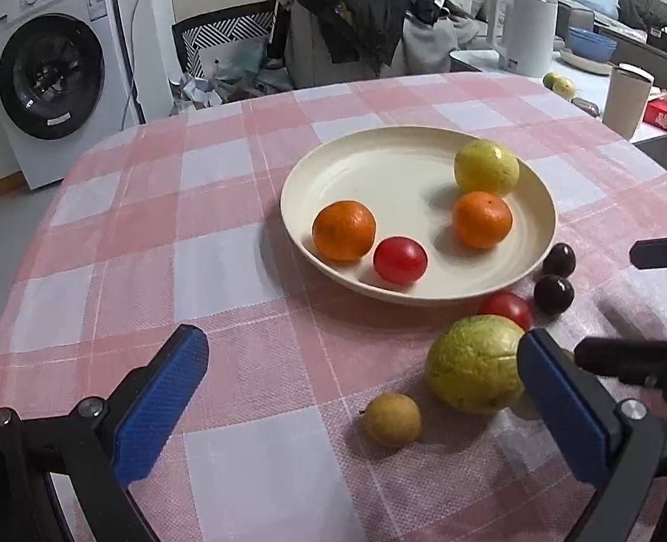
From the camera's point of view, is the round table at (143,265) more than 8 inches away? Yes
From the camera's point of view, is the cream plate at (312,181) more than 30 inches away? No
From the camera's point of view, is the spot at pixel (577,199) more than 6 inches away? Yes
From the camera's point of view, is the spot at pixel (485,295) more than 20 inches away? No
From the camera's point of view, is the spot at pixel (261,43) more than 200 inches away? No
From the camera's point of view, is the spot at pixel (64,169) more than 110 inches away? No
